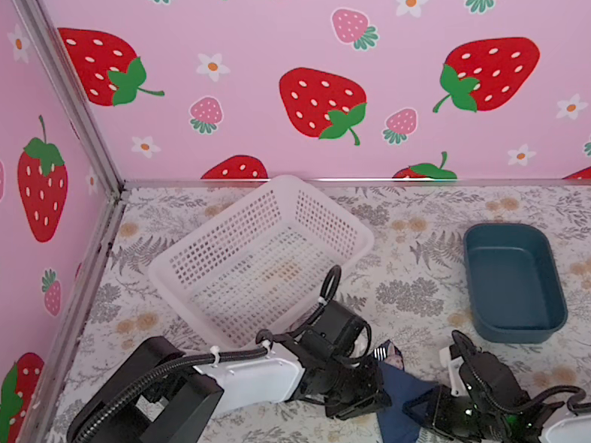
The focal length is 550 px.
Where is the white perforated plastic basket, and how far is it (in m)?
(253, 271), 1.079 m
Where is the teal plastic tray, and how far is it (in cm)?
(511, 272), 108.4 cm
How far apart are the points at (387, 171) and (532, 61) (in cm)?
38.3
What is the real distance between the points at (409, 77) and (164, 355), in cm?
77.8
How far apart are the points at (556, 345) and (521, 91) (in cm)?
50.3
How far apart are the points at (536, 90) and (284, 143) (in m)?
0.533
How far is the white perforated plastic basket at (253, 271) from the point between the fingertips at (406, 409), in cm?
39.8
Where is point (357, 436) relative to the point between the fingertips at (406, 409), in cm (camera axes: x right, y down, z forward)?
-8.0, 3.7, -1.9
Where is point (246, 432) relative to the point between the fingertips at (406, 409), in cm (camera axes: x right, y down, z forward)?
-26.0, 3.3, -1.4
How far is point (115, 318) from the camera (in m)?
1.023
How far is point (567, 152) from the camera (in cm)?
121.8
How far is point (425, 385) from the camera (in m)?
0.921
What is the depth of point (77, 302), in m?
1.100
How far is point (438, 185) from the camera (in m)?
1.249
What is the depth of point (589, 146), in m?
1.219
